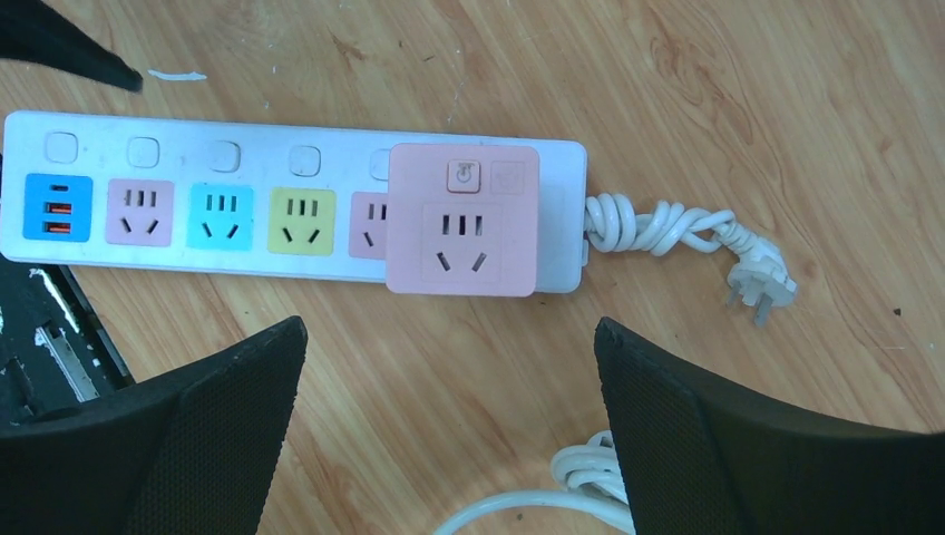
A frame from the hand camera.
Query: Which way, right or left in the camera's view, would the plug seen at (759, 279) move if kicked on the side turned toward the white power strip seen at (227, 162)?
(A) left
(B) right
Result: B
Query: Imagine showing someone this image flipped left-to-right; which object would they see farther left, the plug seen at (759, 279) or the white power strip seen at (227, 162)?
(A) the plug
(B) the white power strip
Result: A
